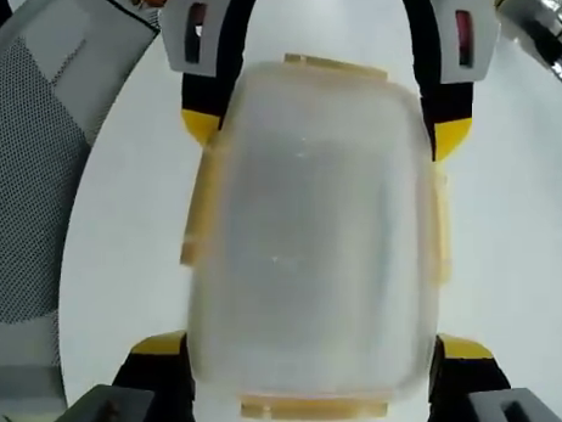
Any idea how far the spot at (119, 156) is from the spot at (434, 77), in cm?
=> 23.3
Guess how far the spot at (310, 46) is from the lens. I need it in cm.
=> 23.5
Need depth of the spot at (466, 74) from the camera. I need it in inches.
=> 2.7
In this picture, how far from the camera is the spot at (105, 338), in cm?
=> 14.9
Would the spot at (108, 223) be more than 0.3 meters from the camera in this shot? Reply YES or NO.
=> NO
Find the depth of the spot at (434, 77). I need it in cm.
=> 7.7
